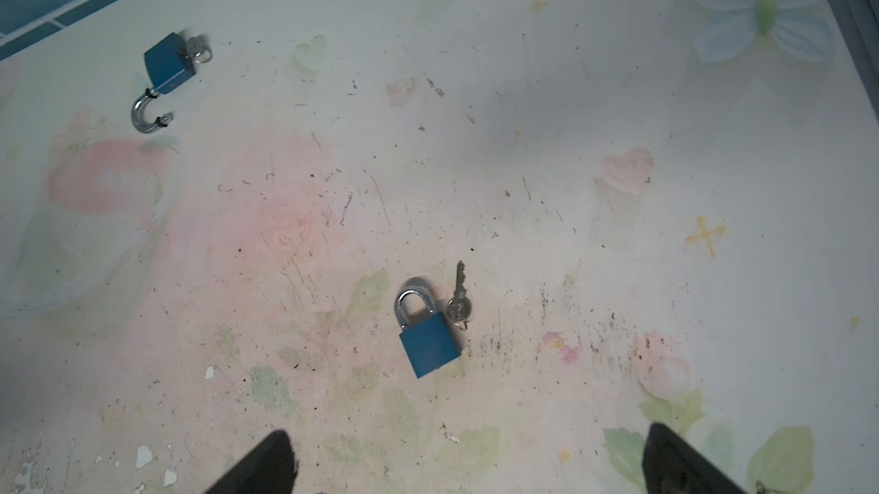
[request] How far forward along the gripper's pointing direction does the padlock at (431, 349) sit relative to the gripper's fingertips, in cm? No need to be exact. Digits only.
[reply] 14
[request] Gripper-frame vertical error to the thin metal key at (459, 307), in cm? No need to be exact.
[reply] 8 down
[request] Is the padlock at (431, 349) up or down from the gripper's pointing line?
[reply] down
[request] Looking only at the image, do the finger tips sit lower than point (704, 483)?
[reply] no
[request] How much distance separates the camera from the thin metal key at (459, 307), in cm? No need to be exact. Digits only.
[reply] 28
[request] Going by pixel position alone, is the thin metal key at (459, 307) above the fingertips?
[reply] yes
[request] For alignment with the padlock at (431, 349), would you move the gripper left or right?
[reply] left
